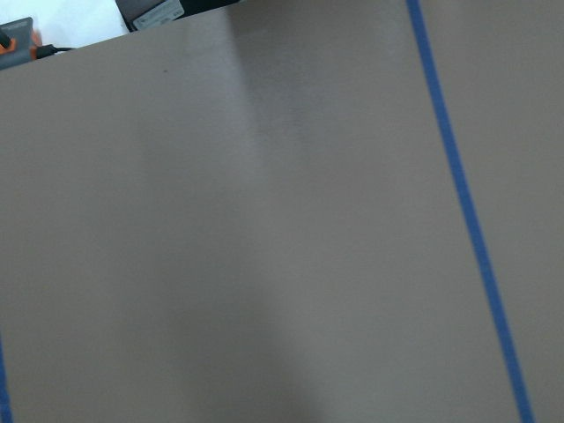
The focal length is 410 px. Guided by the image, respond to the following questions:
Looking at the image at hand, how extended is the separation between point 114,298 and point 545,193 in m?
0.358

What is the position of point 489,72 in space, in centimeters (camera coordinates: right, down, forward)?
(16.9, -11.3, 33.4)

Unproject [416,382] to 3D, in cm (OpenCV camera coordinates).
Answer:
(10.3, 13.3, 31.4)

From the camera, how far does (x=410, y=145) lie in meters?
0.332

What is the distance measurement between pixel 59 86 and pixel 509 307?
0.416 m

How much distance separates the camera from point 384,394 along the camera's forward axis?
1.033 ft

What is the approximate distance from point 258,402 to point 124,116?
26.1 centimetres

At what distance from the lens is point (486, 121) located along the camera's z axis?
330mm

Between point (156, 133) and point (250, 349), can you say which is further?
point (156, 133)

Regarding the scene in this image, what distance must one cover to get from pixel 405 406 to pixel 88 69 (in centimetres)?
38.4

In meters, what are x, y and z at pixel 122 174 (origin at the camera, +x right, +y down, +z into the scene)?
(-0.136, -0.031, 0.345)

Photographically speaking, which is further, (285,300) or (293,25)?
(293,25)

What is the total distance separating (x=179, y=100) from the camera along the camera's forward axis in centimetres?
34.8

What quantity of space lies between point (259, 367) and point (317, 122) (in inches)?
8.05

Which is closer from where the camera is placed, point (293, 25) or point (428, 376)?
point (428, 376)

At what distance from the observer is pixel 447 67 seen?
1.104ft

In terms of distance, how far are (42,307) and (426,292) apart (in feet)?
1.029

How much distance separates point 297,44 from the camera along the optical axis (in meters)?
0.346

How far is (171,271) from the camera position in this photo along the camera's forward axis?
334 mm

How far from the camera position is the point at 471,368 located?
1.026 feet

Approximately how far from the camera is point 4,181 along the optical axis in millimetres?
351
